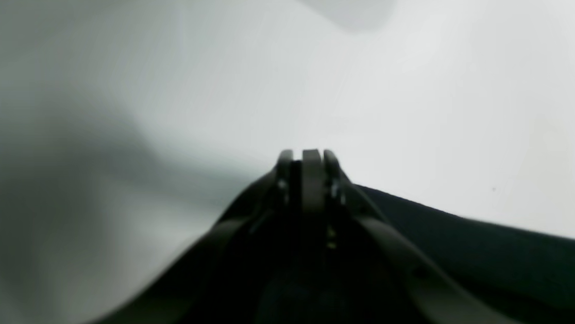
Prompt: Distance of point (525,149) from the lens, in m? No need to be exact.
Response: About 0.25 meters from the camera.

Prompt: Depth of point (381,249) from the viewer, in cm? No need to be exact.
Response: Maybe 7 centimeters.

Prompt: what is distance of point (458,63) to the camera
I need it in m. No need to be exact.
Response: 0.28 meters from the camera.

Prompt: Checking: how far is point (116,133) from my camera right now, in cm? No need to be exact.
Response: The camera is 24 centimeters from point (116,133).

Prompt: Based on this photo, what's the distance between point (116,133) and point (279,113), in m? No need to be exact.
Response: roughly 0.14 meters

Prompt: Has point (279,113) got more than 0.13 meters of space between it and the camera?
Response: yes

